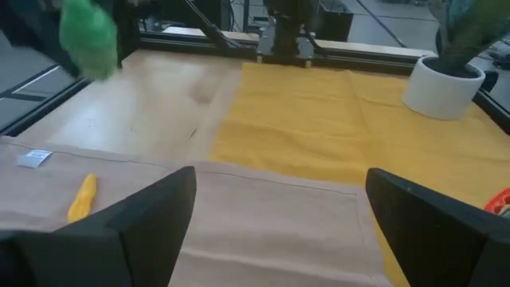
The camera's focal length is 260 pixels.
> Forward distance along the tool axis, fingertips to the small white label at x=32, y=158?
That'd be 18.6 cm.
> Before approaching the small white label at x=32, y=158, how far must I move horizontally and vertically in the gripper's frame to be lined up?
It's 27.8 cm to the left and 7.1 cm down in the gripper's frame.
